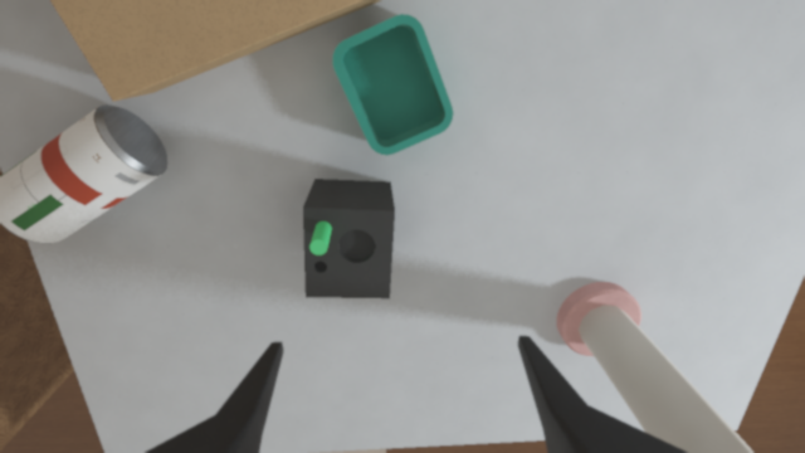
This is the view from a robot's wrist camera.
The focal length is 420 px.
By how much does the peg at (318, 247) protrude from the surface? 35 mm.
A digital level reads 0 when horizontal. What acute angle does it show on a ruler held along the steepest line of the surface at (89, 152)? 11°.
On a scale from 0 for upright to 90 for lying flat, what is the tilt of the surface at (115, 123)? 0°.
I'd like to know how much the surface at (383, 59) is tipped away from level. 0°.
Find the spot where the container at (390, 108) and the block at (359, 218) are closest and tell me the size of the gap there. 35 mm.
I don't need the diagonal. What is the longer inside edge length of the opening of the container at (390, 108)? 83 mm.
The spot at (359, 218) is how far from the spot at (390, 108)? 108 mm.
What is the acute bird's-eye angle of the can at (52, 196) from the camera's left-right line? 31°.
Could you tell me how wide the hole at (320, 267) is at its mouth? 11 mm.
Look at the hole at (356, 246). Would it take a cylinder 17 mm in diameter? Yep.
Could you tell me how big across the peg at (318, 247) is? 12 mm.
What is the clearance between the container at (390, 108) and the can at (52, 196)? 167 mm.
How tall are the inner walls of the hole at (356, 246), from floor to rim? 7 mm.
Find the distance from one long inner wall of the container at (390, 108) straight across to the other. 62 mm.
